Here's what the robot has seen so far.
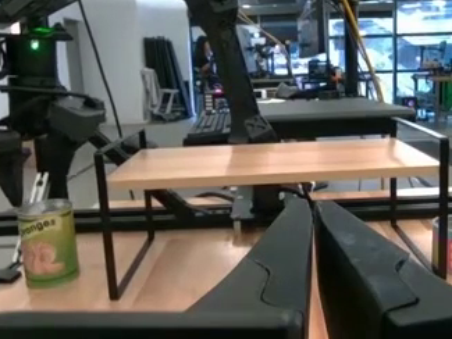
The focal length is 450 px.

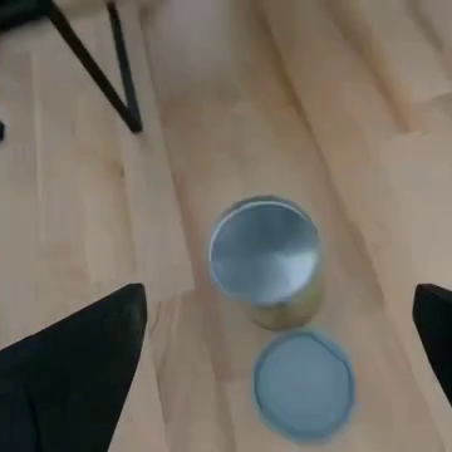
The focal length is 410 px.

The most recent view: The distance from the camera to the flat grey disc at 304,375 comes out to 25 centimetres.
